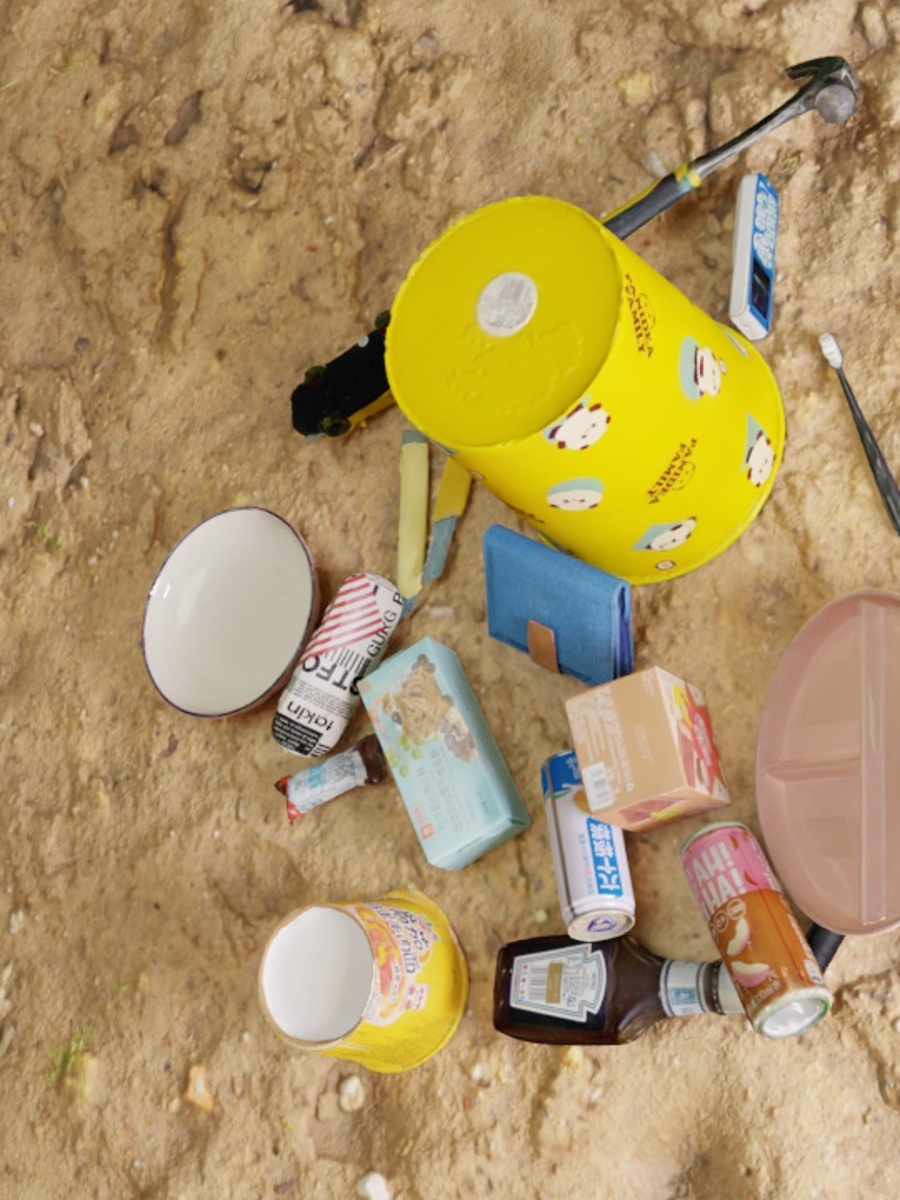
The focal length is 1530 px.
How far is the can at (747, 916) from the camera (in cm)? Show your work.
Edges: (708, 825), (800, 1033)
Physical size ≈ 15.6 cm
Size in the image = √((800 - 708)² + (1033 - 825)²) = 227 px
Depth = focal length · physical size / size in the image = 1530 · 15.6 / 227 = 105.1 cm
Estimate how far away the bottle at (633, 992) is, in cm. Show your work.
Edges: (492, 990), (735, 990)
Physical size ≈ 17.5 cm
Size in the image = 735 - 492 = 243 px
Depth = focal length · physical size / size in the image = 1530 · 17.5 / 243 = 110.2 cm
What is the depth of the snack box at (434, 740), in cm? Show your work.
Edges: (397, 652), (485, 853)
Physical size ≈ 17.5 cm
Size in the image = √((485 - 397)² + (853 - 652)²) = 219 px
Depth = focal length · physical size / size in the image = 1530 · 17.5 / 219 = 122.3 cm
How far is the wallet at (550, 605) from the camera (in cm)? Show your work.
Edges: (485, 579), (634, 644)
Physical size ≈ 12.6 cm
Size in the image = √((634 - 485)² + (644 - 579)²) = 163 px
Depth = focal length · physical size / size in the image = 1530 · 12.6 / 163 = 118.3 cm
